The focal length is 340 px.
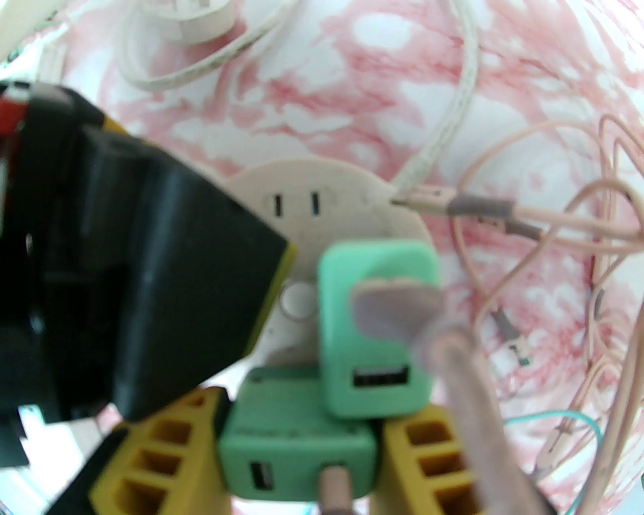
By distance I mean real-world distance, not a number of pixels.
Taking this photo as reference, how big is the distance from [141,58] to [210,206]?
6.26 inches

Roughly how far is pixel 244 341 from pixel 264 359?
41 millimetres

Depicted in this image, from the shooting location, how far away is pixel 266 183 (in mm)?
115

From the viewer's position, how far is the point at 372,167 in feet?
0.453

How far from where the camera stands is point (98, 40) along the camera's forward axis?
15.4 centimetres

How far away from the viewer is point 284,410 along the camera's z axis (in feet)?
0.245

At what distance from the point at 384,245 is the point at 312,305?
52 millimetres

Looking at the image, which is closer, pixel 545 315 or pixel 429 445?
pixel 429 445

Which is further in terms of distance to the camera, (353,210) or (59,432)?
(59,432)

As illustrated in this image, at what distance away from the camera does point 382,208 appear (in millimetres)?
110

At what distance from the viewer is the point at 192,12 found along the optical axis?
0.117 metres

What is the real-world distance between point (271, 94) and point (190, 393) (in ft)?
0.414

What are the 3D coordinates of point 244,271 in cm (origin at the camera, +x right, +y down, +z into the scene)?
(-1.2, 0.5, 6.7)

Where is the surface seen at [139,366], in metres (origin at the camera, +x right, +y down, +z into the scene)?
(-0.031, 0.023, 0.055)

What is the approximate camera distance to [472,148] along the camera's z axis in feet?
0.431

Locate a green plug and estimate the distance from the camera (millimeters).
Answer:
(297, 442), 61 millimeters

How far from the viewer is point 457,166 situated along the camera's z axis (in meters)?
0.133

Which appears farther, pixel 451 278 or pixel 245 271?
pixel 451 278
